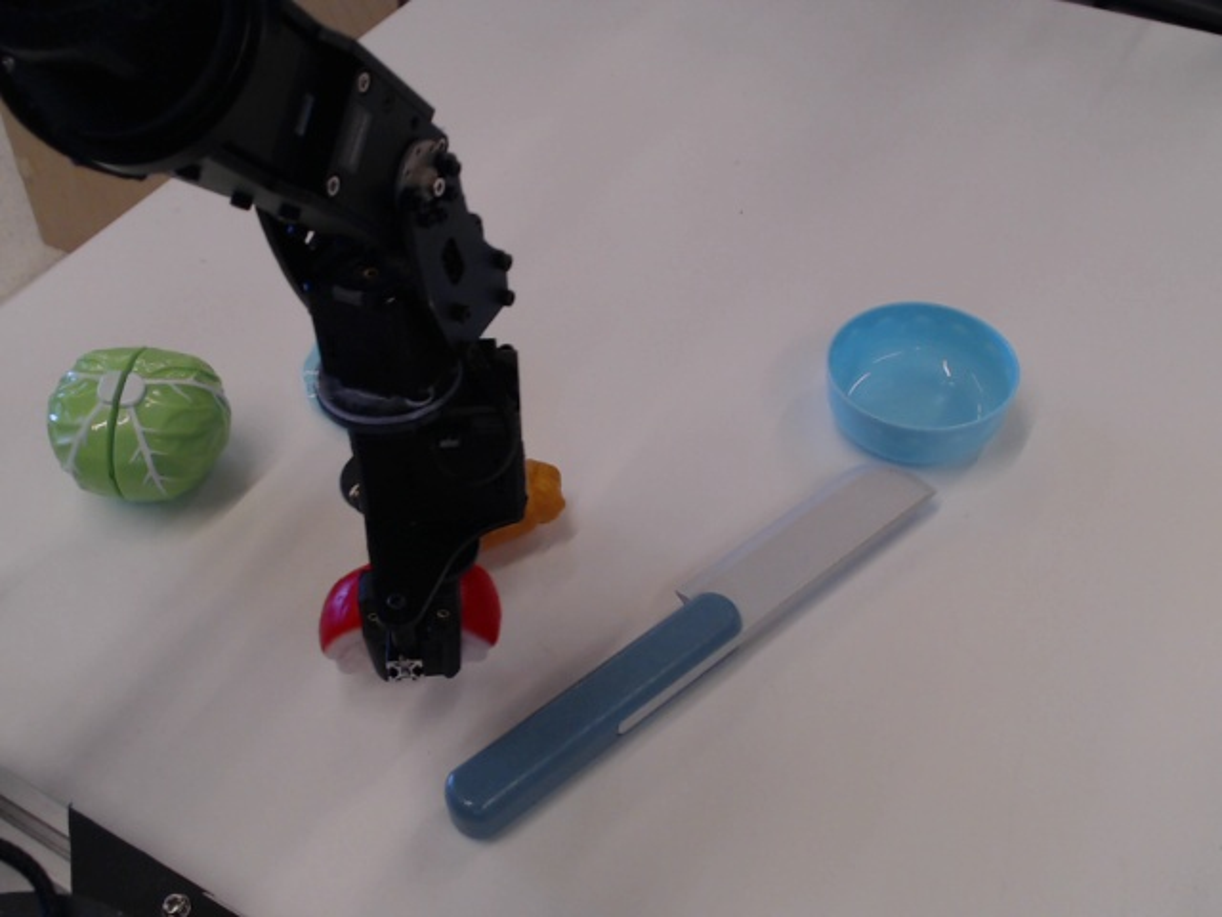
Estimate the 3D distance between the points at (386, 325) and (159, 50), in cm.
11.0
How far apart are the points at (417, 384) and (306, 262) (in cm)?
4.2
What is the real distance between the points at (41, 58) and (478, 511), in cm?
18.9
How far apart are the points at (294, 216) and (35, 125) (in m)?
0.061
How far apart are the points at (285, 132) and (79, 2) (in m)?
0.061
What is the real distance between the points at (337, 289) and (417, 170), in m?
0.041
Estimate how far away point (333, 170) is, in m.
0.234
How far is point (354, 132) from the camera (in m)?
0.237
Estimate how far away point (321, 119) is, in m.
0.232
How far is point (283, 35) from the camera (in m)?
0.216
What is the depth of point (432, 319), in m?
0.285
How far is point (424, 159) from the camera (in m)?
0.264
